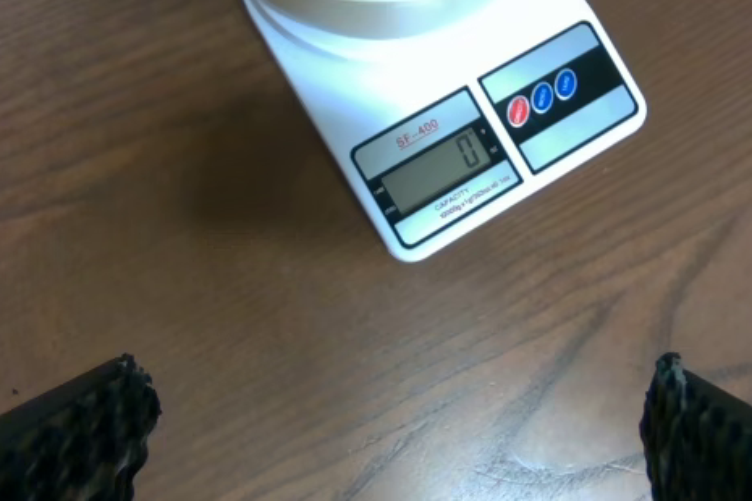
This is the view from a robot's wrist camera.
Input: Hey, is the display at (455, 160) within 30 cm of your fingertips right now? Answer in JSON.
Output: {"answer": true}
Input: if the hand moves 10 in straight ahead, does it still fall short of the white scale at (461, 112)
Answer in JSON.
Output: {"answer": false}
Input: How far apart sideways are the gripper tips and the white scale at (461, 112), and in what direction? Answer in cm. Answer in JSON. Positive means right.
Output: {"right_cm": 3}
